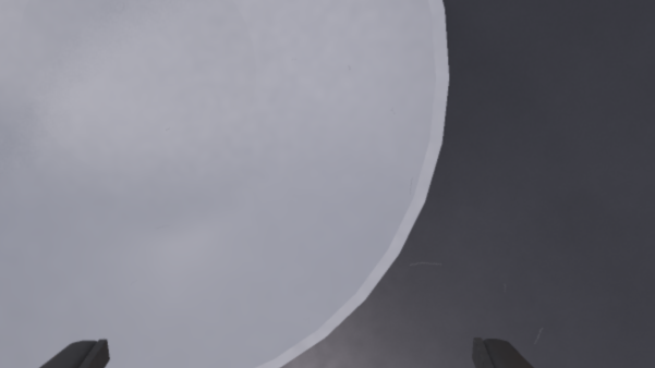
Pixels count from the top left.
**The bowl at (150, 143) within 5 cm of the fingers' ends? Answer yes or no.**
No.

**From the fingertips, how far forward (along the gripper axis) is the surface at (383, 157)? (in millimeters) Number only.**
66

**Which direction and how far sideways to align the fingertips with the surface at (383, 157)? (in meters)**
right: 0.020

